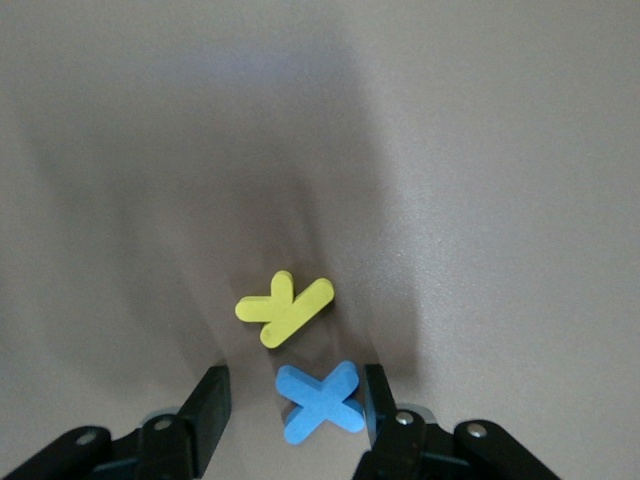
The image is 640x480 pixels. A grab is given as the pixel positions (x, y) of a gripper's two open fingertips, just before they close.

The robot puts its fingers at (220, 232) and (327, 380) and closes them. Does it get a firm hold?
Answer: No

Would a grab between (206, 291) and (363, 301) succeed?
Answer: Yes

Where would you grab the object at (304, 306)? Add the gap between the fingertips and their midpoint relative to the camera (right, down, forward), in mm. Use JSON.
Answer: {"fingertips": [[245, 254], [326, 338]], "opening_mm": 43, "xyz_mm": [-13, 20, 142]}

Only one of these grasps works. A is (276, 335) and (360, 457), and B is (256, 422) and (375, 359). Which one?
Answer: B

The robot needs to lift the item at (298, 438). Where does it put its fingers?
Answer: [[220, 358], [415, 433]]

